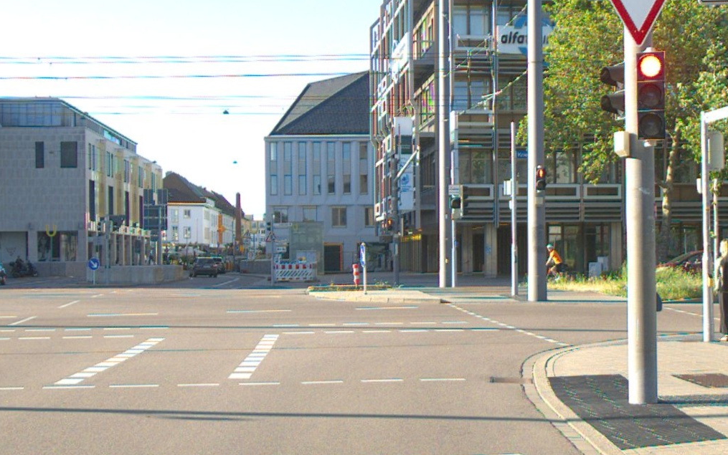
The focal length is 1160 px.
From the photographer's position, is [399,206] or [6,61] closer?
[6,61]

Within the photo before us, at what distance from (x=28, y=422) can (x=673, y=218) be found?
60.4 m

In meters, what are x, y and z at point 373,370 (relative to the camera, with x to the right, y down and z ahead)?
(0.12, 1.70, 14.31)

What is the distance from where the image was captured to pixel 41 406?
11086 millimetres

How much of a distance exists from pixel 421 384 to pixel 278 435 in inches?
148

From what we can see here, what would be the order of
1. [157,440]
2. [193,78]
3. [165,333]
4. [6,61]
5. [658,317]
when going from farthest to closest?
[193,78]
[6,61]
[658,317]
[165,333]
[157,440]

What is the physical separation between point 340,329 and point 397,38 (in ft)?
181

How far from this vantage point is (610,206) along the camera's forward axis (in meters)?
67.5

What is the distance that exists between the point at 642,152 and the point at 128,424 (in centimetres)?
5490

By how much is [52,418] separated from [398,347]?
8.14m

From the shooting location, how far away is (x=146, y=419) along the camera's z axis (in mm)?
10235

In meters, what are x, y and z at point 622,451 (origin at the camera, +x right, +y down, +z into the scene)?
(1.95, 1.60, 8.63)

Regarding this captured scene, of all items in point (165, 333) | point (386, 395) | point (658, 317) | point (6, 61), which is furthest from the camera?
point (6, 61)

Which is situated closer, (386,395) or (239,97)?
(386,395)

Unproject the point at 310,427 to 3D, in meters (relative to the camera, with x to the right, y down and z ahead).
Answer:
(-0.45, 1.62, 9.85)

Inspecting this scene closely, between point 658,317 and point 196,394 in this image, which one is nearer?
point 196,394

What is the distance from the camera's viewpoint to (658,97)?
55644 mm

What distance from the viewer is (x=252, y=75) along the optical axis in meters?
37.1

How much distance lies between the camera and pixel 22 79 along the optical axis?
1433 inches

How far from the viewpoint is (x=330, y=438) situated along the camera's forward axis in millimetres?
9280

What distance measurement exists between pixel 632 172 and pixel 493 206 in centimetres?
881

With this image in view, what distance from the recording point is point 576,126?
58308mm

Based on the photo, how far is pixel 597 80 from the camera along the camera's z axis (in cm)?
5999
